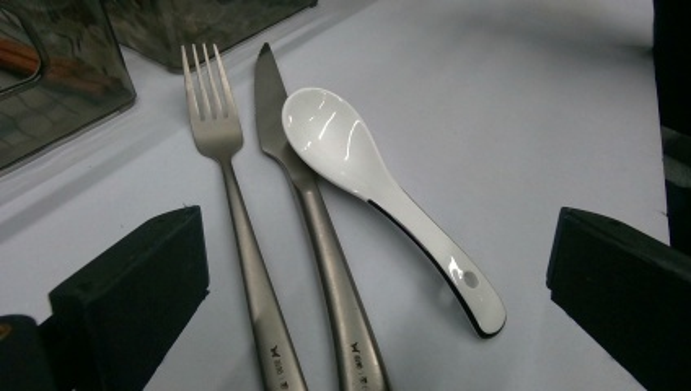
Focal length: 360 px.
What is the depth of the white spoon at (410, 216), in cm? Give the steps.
True size: about 13.2 cm
Edges: (290, 96), (504, 310)
Size in the image = sqrt((504 - 290)^2 + (310 - 96)^2) = 303 px
Depth = focal length * true size / size in the image = 360 * 13.2 / 303 = 15.7 cm
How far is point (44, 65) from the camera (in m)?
0.142
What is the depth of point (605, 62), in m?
0.296
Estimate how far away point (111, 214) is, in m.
0.144
